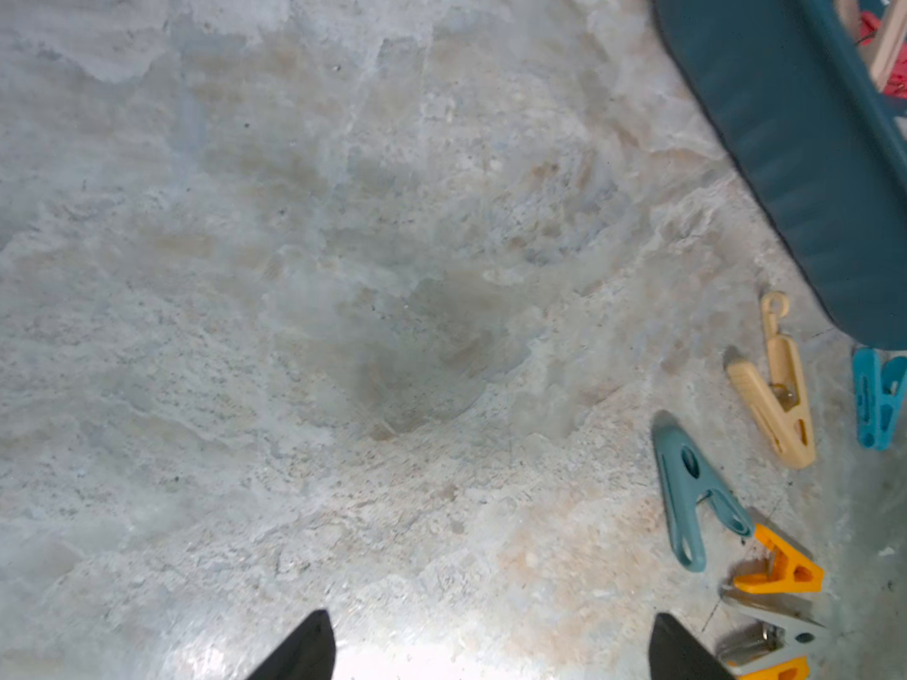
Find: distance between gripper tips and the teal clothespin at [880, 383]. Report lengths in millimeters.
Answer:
237
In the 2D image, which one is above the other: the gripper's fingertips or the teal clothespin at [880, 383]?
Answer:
the teal clothespin at [880, 383]
